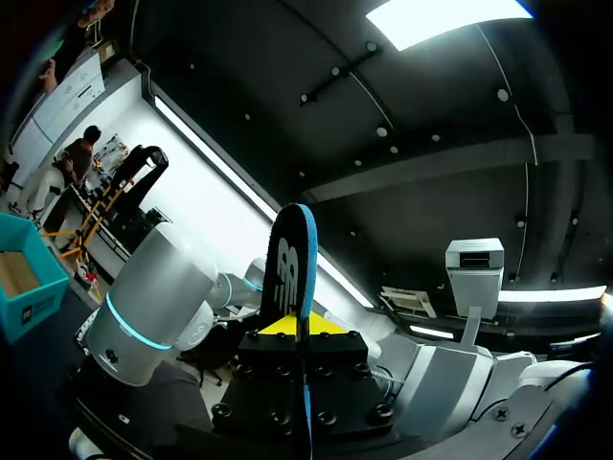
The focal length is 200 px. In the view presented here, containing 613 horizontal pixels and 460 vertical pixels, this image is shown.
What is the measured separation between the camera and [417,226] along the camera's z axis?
2.703 meters

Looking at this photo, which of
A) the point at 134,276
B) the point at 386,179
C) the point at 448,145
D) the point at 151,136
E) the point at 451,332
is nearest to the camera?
the point at 134,276

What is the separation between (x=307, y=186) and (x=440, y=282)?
289.1cm

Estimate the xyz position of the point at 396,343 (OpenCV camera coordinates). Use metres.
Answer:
(0.273, 0.326, 0.501)

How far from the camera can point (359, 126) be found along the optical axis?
203.0cm

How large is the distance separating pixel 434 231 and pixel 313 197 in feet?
6.357

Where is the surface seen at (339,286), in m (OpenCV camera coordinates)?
(0.745, 1.107, 4.249)

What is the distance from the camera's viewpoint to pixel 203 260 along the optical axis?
18.4 cm

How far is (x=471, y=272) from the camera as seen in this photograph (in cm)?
38.0

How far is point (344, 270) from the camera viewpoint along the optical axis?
383.3cm

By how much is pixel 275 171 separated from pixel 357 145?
4.708ft

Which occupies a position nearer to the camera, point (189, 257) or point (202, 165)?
point (189, 257)

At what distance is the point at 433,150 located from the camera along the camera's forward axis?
1.438 meters

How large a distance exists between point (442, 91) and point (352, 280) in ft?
11.720

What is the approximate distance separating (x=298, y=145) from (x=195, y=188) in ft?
5.519

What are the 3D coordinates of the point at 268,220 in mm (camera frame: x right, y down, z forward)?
(-623, -240, 3427)

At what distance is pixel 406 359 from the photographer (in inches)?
17.07

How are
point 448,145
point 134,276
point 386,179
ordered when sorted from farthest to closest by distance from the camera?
point 386,179 > point 448,145 > point 134,276

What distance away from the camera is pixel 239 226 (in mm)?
3120

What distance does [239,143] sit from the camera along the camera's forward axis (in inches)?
109.14

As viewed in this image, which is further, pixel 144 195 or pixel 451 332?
pixel 451 332

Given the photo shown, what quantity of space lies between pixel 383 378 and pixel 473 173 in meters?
2.224

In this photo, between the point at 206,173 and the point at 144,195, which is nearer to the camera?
the point at 144,195
